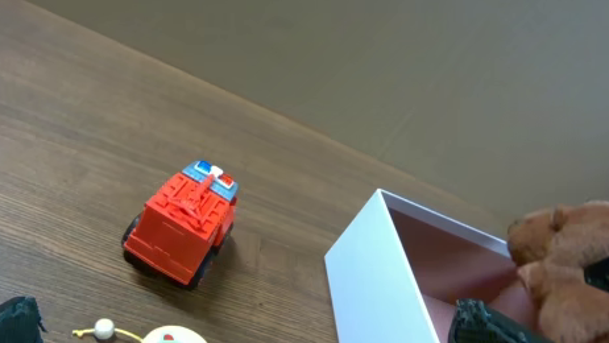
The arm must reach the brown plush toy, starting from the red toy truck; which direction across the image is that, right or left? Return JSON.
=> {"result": "right"}
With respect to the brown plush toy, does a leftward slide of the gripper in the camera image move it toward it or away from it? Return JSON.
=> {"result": "away from it"}
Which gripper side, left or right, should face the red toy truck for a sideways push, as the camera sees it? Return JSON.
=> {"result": "left"}
